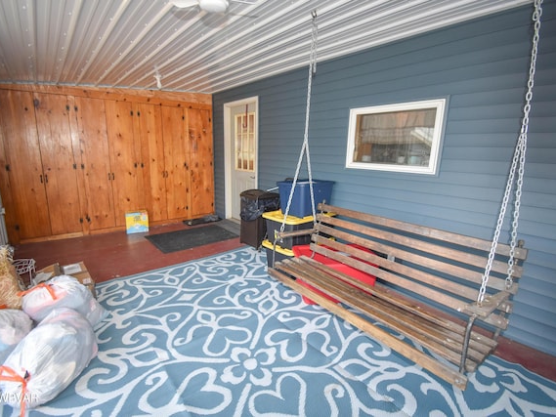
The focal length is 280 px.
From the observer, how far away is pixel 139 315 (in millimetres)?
2507

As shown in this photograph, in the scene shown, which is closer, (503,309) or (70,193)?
(503,309)

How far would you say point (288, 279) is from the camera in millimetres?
2474

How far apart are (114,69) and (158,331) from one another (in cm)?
359

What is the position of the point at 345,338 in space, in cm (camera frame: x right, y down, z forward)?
(56, 108, 231)

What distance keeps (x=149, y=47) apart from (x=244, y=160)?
2631 mm

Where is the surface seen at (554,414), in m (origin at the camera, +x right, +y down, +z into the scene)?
(1.70, 1.27, 1.74)

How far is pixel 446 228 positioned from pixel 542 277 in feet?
2.48

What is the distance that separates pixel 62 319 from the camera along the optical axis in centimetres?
189

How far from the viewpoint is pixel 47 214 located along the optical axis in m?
4.50

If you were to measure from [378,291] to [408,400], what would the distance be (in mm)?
801

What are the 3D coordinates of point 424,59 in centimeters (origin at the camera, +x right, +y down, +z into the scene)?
(141, -144, 270)

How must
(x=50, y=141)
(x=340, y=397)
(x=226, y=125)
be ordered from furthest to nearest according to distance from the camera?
(x=226, y=125), (x=50, y=141), (x=340, y=397)

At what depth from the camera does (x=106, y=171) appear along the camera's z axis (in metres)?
4.89

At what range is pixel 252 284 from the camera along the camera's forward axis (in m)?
3.15

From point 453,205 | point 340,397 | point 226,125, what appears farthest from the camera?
point 226,125

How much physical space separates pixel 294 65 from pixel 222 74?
4.01 feet

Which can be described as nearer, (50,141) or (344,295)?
(344,295)

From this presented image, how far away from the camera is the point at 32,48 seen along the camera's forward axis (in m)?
2.91

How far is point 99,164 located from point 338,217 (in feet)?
13.9

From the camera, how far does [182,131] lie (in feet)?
18.2

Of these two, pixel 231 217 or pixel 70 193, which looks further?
pixel 231 217

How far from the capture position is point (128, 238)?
4.73 meters
